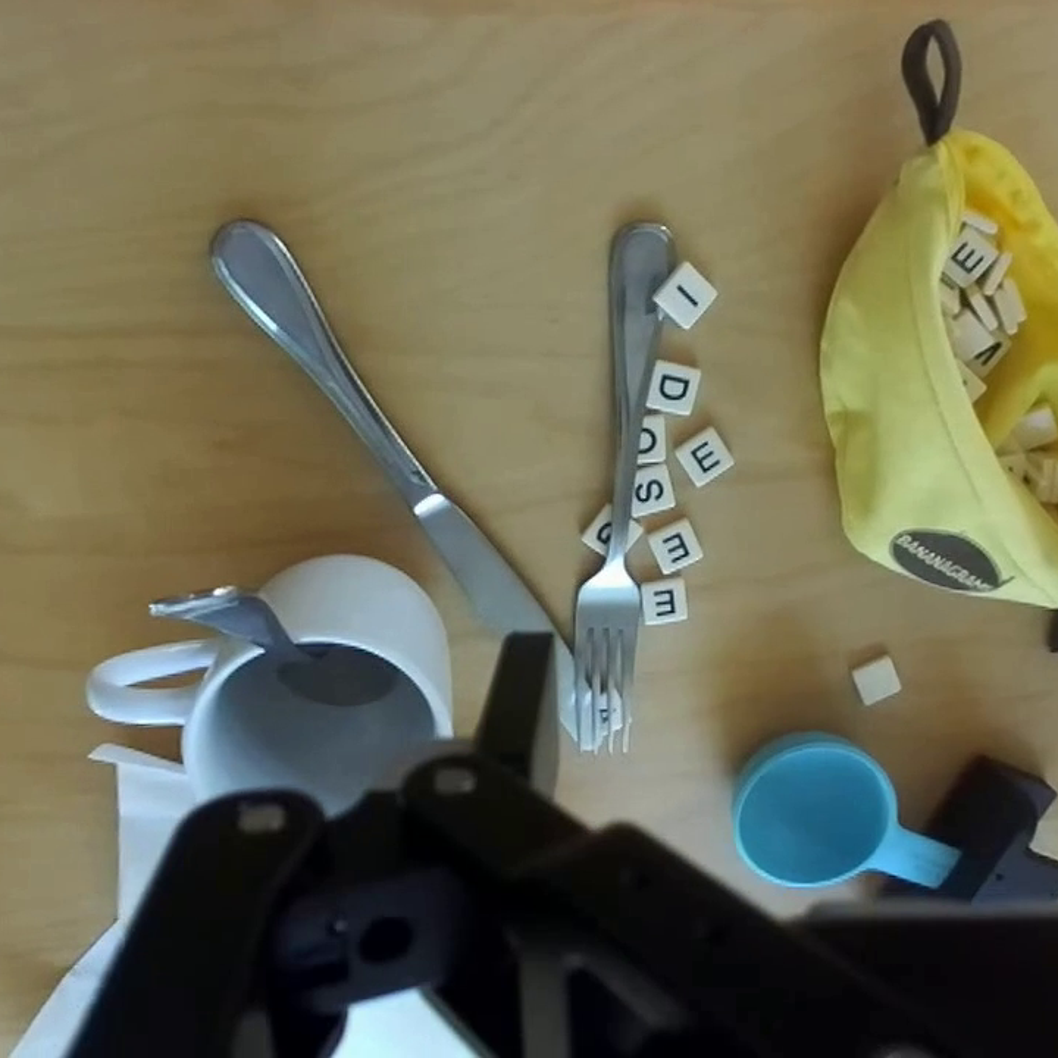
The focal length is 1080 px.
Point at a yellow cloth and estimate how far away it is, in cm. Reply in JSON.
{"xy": [945, 519], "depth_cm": 41.7}
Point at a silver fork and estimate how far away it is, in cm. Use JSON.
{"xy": [645, 244], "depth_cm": 40.0}
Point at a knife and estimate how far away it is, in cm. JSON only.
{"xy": [253, 262], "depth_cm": 37.9}
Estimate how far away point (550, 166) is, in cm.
38.9
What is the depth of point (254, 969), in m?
0.088
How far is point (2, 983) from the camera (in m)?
0.461
